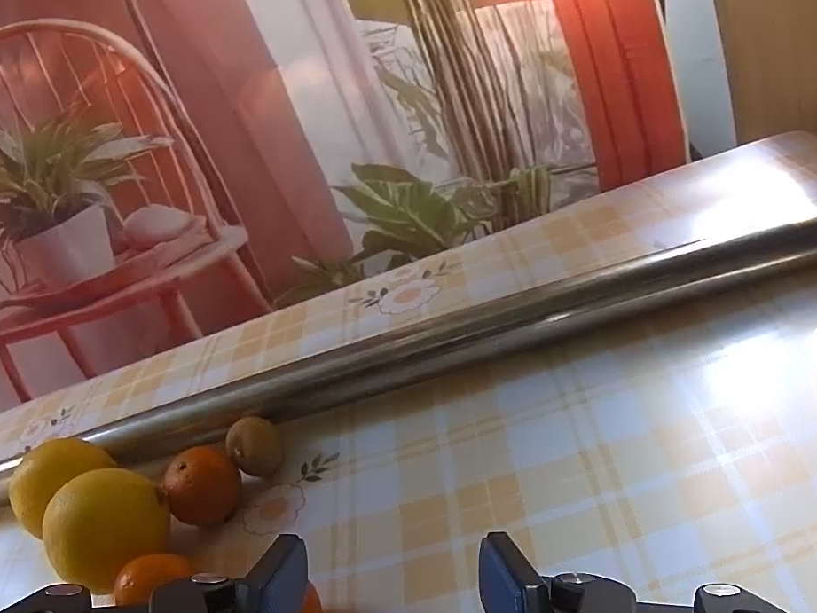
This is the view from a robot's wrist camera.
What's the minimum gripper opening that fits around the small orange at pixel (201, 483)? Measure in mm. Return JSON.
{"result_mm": 36}
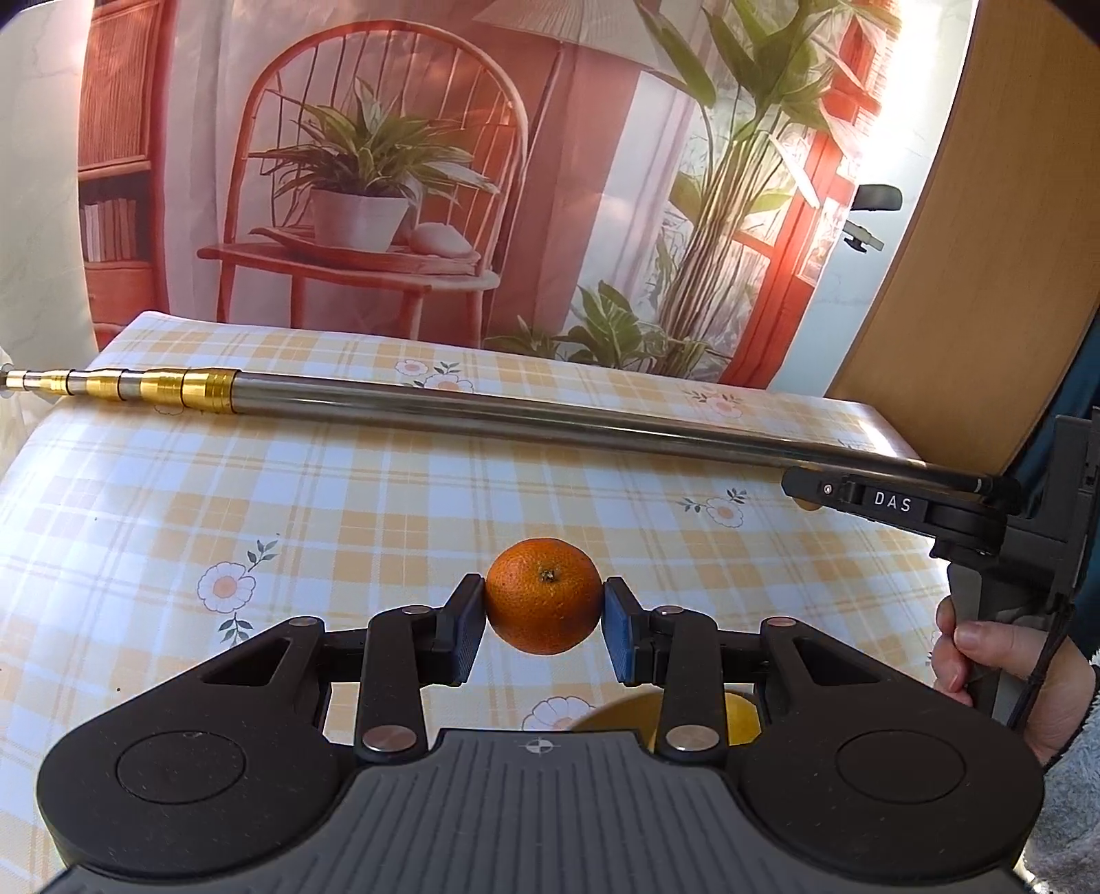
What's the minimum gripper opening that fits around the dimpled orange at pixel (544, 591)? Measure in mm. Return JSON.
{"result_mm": 31}
